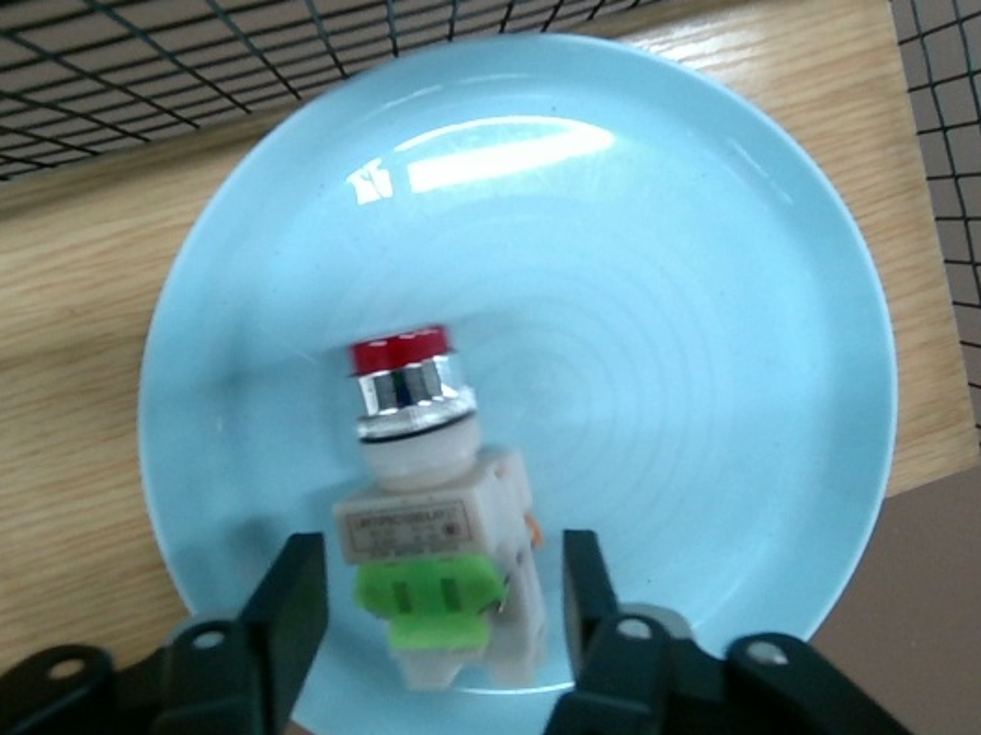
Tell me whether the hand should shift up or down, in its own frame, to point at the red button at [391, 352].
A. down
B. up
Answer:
B
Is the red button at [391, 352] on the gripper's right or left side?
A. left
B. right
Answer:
A
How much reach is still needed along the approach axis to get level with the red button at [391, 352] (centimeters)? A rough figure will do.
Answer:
1 centimeter
